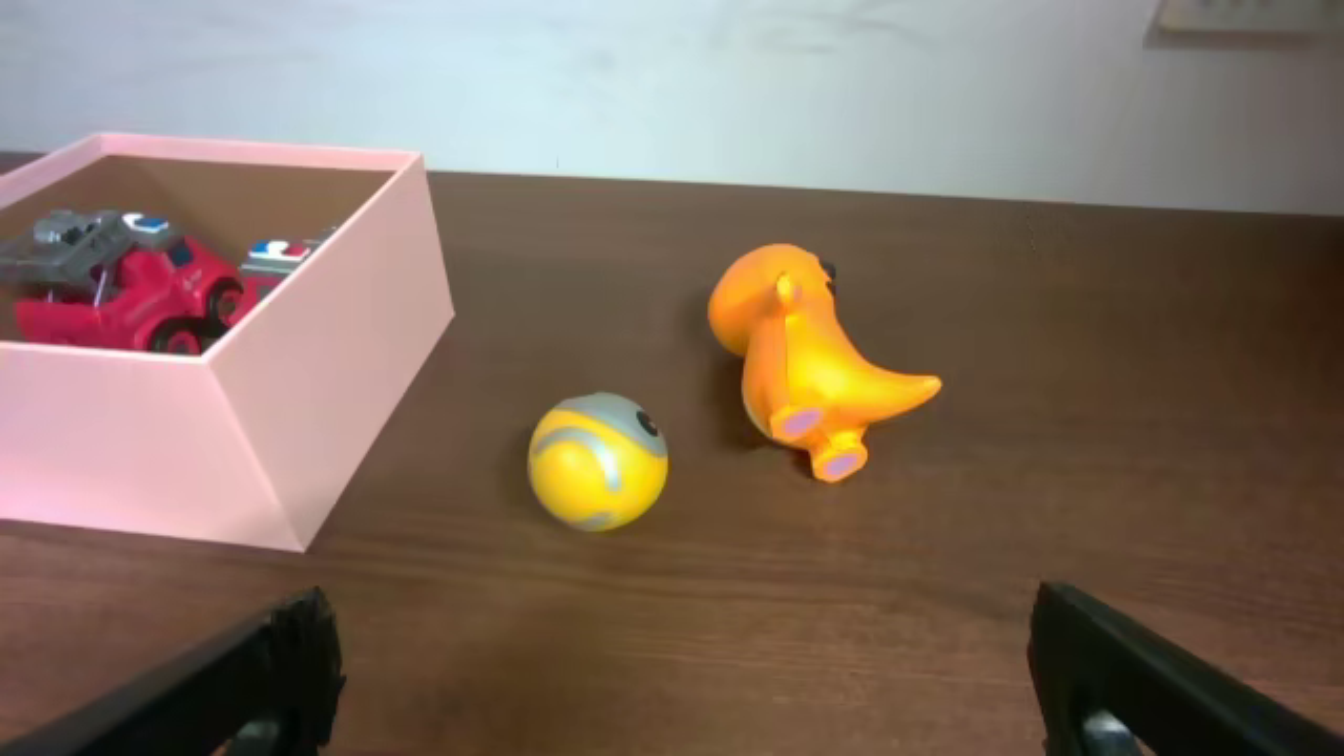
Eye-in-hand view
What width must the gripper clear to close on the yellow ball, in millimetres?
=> about 54 mm
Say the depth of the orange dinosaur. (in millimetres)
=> about 291 mm
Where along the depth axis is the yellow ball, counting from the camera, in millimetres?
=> about 262 mm
